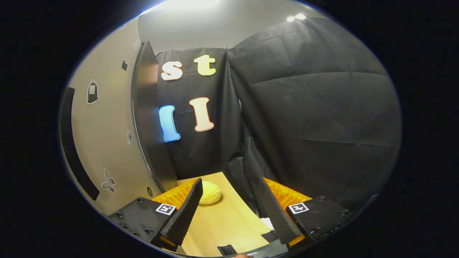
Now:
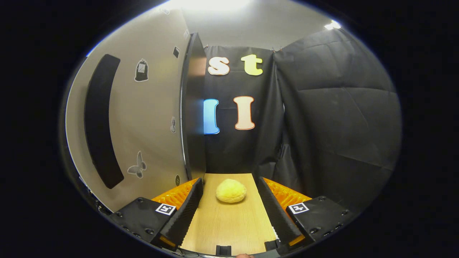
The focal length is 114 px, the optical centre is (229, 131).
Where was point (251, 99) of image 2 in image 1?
[207, 99]
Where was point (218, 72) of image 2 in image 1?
[171, 77]
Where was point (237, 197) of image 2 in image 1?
[214, 197]
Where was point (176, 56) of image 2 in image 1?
[125, 68]
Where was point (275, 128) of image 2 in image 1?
[235, 124]
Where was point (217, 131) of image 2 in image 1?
[178, 136]
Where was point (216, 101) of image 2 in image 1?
[172, 107]
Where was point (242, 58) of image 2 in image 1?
[195, 60]
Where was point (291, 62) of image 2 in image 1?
[243, 58]
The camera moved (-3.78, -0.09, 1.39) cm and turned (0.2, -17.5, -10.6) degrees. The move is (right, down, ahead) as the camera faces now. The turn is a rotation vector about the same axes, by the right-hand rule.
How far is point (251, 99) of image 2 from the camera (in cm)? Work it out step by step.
Same point in image 1: (207, 99)
Lens distortion: too large to triangulate
Estimated depth: about 90.5 cm
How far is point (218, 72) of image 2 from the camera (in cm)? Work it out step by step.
Same point in image 1: (171, 77)
Lens distortion: too large to triangulate
Estimated depth: about 85.1 cm
